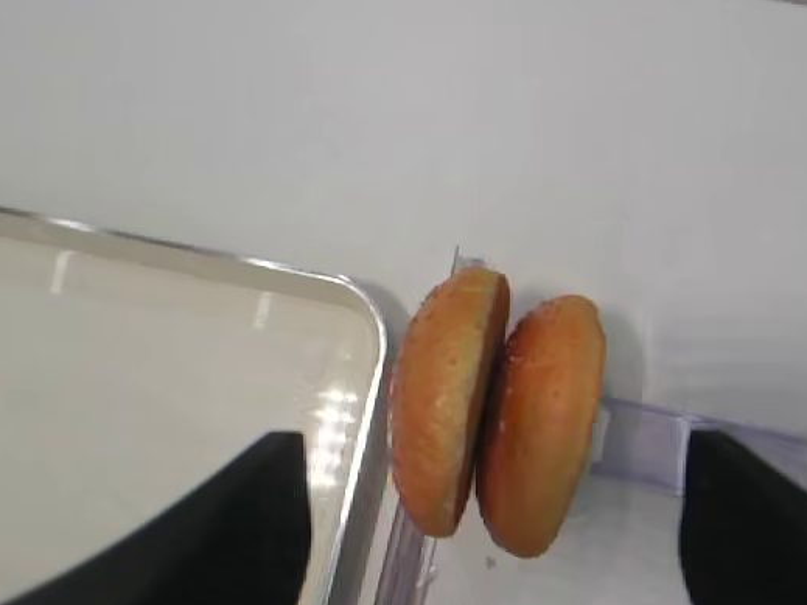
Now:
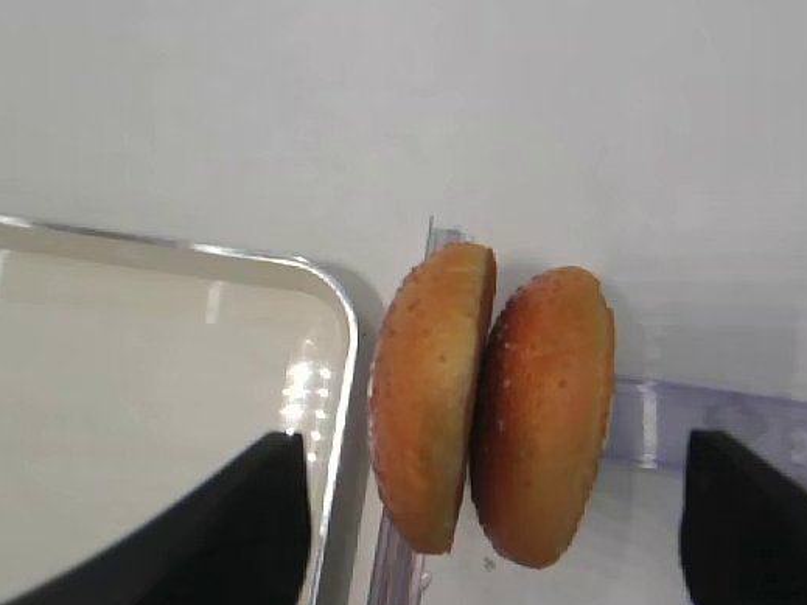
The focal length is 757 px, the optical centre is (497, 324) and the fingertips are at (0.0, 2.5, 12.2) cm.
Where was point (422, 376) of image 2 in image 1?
[434, 375]
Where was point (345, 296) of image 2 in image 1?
[378, 311]
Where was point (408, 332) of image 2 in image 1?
[424, 338]
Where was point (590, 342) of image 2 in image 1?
[582, 359]
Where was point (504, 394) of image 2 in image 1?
[506, 400]
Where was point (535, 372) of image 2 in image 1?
[533, 381]
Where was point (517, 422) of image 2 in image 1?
[515, 423]
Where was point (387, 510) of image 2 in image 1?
[400, 496]
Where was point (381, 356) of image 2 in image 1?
[402, 359]
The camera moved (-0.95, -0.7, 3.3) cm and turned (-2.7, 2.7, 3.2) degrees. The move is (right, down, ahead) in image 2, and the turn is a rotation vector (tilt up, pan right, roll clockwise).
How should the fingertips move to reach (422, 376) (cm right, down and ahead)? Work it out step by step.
Match in image 1: (434, 375)
Lens distortion: small
Without the rotation = (434, 375) rotated by (2.7, -2.7, -3.2) degrees = (400, 344)
Parallax in y = 344 - 376 = -32 px
Pixels from centre = 344 - 324 = 20 px
Depth = (focal length × move down - pixels from centre × move ahead) / parallax = (757 × (-0.7) - 20 × 3.3) / (-32) = (-529.9 - 66) / (-32) = -595.9 / (-32) = 18.6 cm
Right of the camera = (x - centre x) × depth / focal length = (422 - 497) × 18.6 / 757 = -1.8 cm
Down from the camera = (y - centre y) × depth / focal length = (376 - 324) × 18.6 / 757 = 1.3 cm
Offset = (right, down, depth) - fingertips = (-1.8, 1.3, 18.6) - (0.0, 2.5, 12.2) = (-1.8, -1.2, 6.4) cm
If I closed now, would that point be between the fingertips? no
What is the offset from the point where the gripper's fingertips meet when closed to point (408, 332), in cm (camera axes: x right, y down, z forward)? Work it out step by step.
Match in image 1: (424, 338)
Lens distortion: small
Without the rotation = (424, 338) rotated by (2.7, -2.7, -3.2) degrees = (388, 307)
Parallax in y = 307 - 332 = -25 px
Pixels from centre = 307 - 324 = -17 px
Depth = (focal length × move down - pixels from centre × move ahead) / parallax = (757 × (-0.7) - (-17) × 3.3) / (-25) = (-529.9 - (-56.1)) / (-25) = -473.8 / (-25) = 19.0 cm
Right of the camera = (x - centre x) × depth / focal length = (408 - 497) × 19.0 / 757 = -2.2 cm
Down from the camera = (y - centre y) × depth / focal length = (332 - 324) × 19.0 / 757 = 0.2 cm
Offset = (right, down, depth) - fingertips = (-2.2, 0.2, 19.0) - (0.0, 2.5, 12.2) = (-2.2, -2.3, 6.8) cm
If I closed now, would that point be between the fingertips? no
